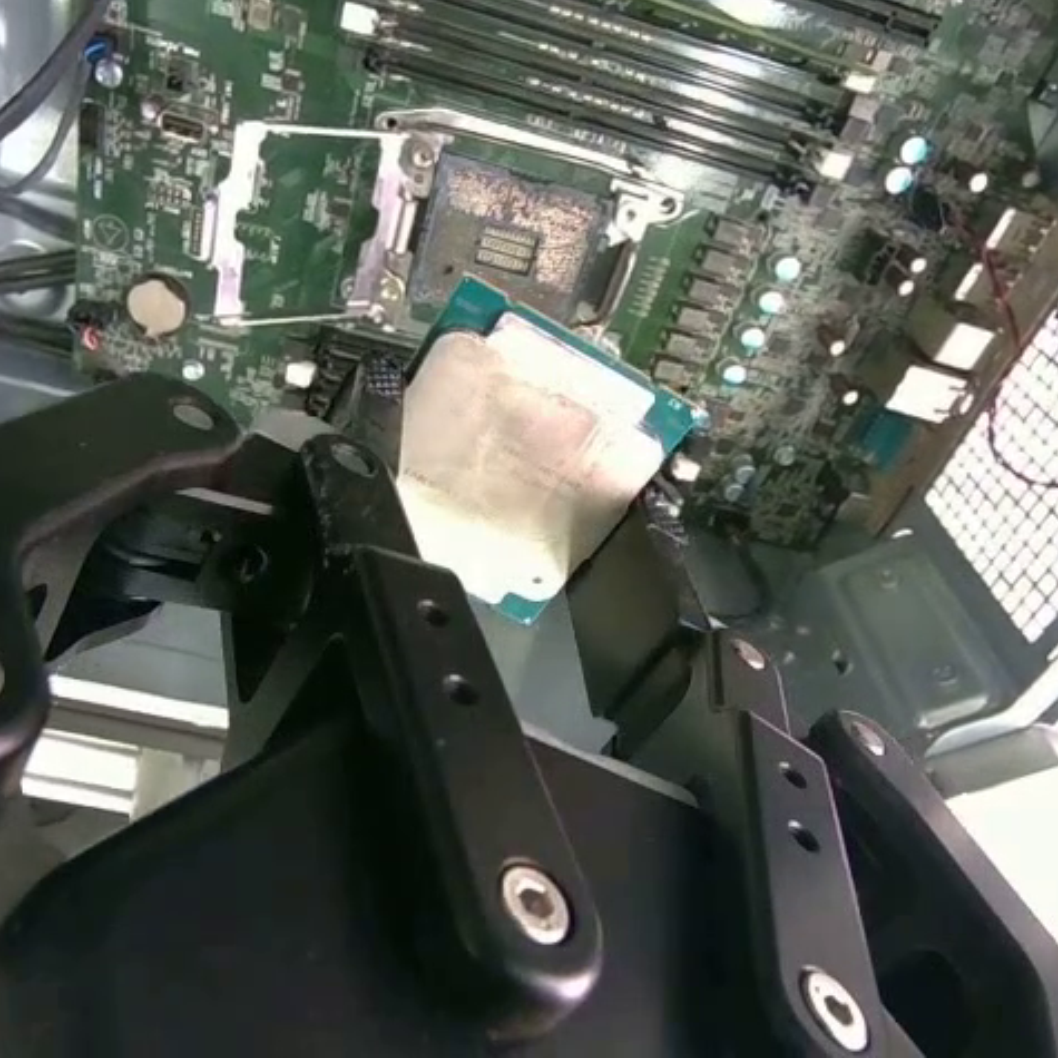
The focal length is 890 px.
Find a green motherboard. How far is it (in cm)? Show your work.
Position in the image: (729, 183)
Endpoints: (79, 268), (952, 268)
Apparent span = 952 − 79 = 873 px
True span ≈ 30.0 cm
Distance = focal length × true span ÷ apparent span = 890 × 30.0 ÷ 873 = 30.6 cm
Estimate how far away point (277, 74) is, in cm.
27.0
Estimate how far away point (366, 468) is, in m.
0.113
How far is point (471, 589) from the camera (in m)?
0.158
